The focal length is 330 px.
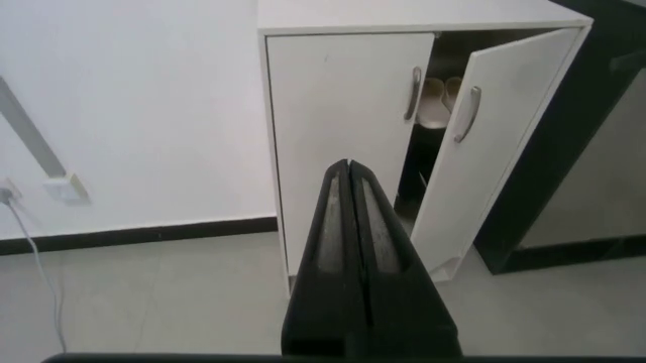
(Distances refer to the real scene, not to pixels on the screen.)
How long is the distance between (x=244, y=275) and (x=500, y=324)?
72.0 centimetres

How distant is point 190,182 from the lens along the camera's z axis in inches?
35.10

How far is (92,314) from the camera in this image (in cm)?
87.1

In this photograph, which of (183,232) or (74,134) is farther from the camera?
(183,232)

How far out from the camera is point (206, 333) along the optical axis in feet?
2.78

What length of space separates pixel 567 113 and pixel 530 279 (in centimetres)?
54.1

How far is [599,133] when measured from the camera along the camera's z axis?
2.110 feet

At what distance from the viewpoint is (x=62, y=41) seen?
24.55 inches

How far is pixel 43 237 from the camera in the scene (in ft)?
3.11

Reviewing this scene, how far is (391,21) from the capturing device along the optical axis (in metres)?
0.43

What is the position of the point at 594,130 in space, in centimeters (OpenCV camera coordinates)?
(52.3, -10.8, 63.5)

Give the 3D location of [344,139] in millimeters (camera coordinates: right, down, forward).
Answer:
(36, -76, 541)

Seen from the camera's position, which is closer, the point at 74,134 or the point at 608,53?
the point at 608,53

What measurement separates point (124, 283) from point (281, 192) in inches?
25.43

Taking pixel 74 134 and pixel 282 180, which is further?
pixel 74 134

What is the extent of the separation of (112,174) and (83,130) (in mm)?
136

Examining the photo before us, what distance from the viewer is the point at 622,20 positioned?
1.863ft
